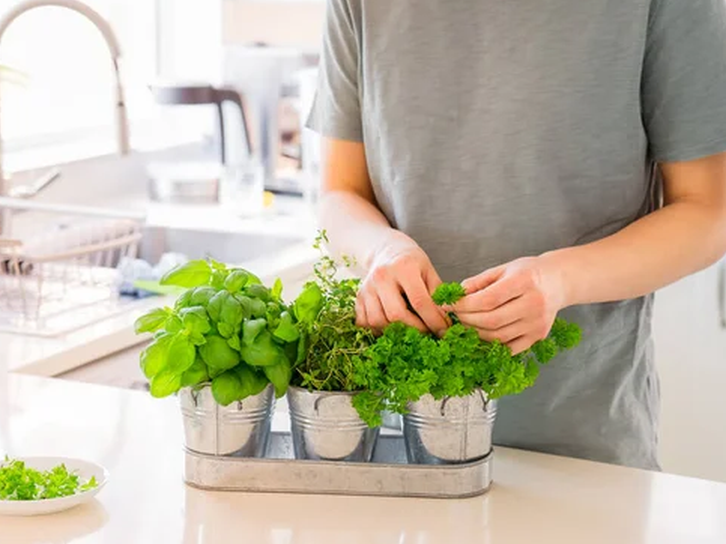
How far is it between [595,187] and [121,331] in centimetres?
81

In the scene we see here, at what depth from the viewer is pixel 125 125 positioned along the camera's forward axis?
2220 millimetres

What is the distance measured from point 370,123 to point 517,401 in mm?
358

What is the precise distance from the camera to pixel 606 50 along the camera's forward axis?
4.59ft

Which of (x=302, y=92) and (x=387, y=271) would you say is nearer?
(x=387, y=271)

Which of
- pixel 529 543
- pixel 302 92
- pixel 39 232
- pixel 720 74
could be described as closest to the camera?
pixel 529 543

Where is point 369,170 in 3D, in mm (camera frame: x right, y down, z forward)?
(7, -119, 1550)

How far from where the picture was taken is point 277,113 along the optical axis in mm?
3337

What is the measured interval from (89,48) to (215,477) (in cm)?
239

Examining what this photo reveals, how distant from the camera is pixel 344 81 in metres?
1.53

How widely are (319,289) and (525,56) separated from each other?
0.39 metres

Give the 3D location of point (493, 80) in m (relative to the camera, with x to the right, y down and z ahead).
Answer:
(0.14, -0.21, 1.43)

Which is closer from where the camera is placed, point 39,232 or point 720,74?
point 720,74

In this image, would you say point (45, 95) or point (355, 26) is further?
point (45, 95)

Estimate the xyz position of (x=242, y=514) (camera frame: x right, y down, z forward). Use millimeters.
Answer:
(-106, 214, 1159)

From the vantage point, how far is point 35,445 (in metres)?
1.35

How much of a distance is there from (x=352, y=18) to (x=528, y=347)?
0.49m

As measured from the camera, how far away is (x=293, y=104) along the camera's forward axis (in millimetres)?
3336

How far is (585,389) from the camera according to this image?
1.48m

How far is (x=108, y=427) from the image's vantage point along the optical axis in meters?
1.41

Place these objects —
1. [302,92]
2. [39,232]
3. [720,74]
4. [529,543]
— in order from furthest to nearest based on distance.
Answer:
[302,92] → [39,232] → [720,74] → [529,543]

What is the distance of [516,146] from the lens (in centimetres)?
143

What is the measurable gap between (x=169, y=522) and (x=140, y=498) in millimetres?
71
